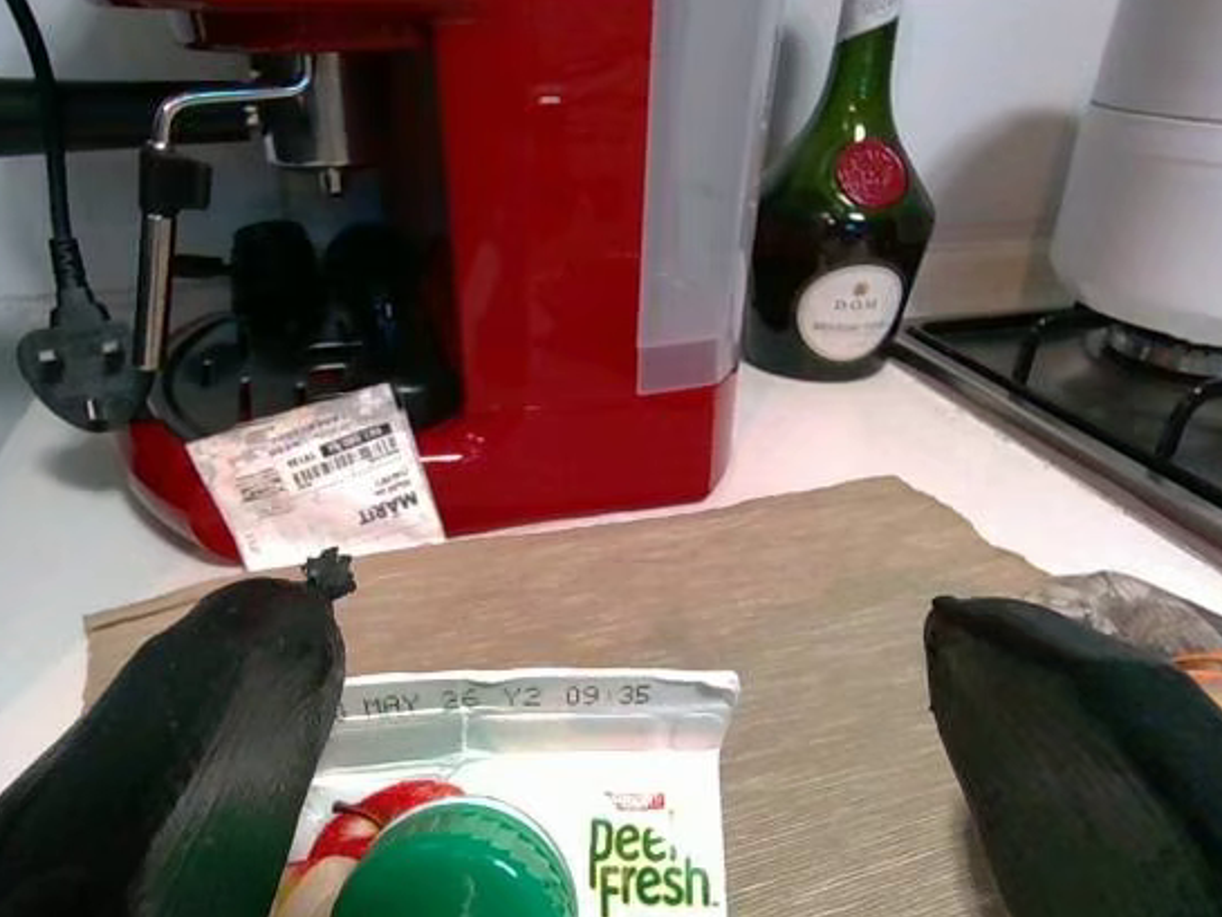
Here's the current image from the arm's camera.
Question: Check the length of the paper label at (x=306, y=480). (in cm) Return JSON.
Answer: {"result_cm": 7.2}

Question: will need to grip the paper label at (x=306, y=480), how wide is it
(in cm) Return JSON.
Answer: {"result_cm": 5.1}

